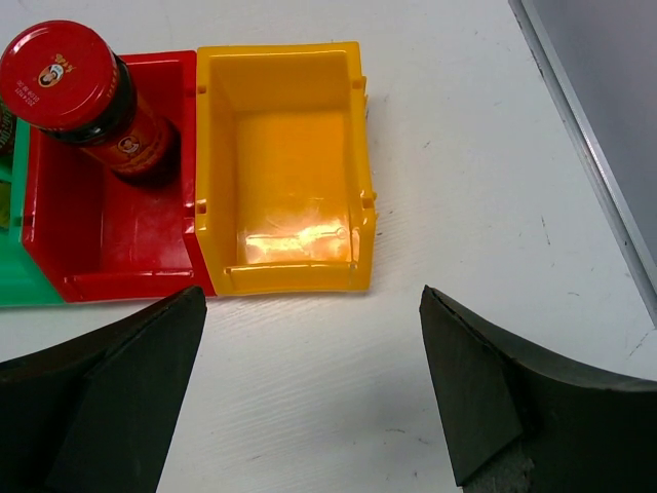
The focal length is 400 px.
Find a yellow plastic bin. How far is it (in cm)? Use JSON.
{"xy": [285, 218], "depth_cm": 35.1}
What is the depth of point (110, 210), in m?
0.35
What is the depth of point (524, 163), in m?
0.35
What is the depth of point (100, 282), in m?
0.30
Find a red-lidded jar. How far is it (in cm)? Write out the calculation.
Location: (65, 82)
Opposite edges: (71, 143), (121, 61)
Apparent span = sqrt((121 - 71)^2 + (143 - 61)^2) = 96 px
True span: about 5.9 cm
Depth = focal length * true span / apparent span = 400 * 5.9 / 96 = 24.6 cm
